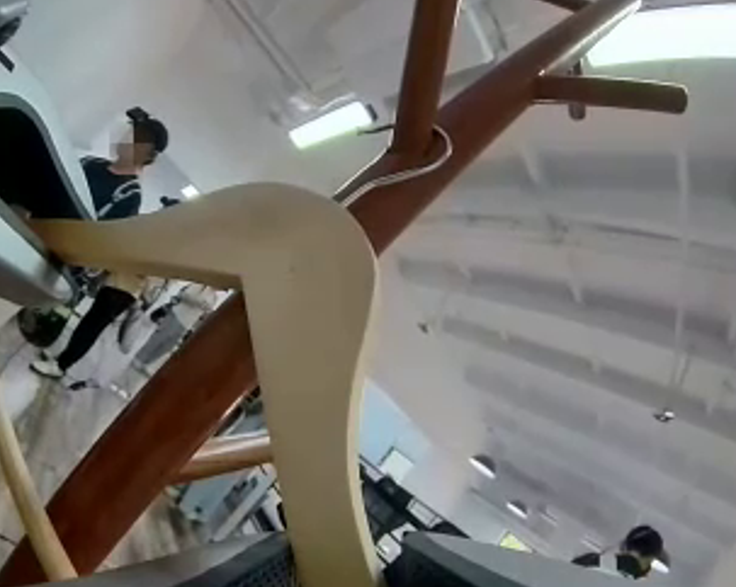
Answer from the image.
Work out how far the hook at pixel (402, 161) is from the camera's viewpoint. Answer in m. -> It's about 0.153m away.
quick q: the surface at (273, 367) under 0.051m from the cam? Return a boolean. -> false
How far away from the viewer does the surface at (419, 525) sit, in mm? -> 2260mm or so.
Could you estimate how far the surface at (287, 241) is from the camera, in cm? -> About 11.4cm.
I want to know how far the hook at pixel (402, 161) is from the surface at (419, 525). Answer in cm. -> Roughly 272.1cm in a straight line.
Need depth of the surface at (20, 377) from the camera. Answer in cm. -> Estimated at 177.8cm.
